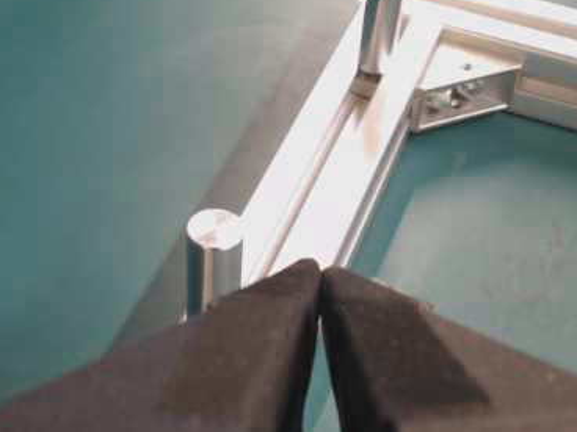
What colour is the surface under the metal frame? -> The surface is teal.
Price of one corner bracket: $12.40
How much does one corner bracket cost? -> One corner bracket costs $12.40.
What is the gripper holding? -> The gripper does not appear to be holding anything.
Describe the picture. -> Dark gripper fingers are in front of a silver metal frame with upright cylindrical posts, set on a teal surface.
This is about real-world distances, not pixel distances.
Estimate the distance that separates the spot at 405,82 and the spot at 182,47. -> 97mm
From the camera, how far is the metal peg @ 214,252? -> 202mm
